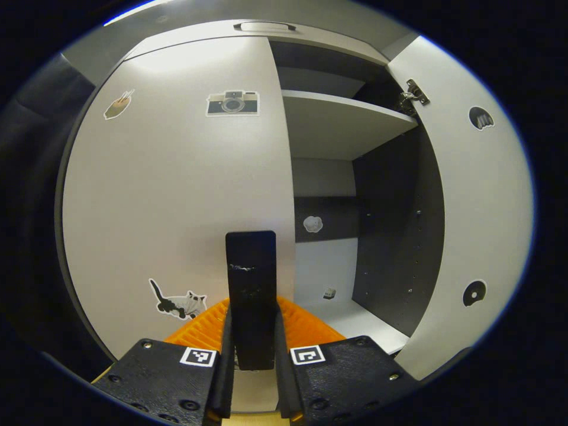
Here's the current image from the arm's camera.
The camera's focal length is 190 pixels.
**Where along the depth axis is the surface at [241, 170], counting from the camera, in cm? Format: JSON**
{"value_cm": 14.6}

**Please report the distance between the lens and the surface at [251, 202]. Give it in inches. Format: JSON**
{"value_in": 5.8}

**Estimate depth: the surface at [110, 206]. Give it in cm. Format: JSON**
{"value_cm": 12.0}

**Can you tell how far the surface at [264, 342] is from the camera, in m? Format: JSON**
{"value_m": 0.108}

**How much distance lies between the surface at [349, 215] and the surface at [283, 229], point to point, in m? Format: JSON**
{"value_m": 0.385}

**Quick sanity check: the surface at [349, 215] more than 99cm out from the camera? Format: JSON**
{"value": false}

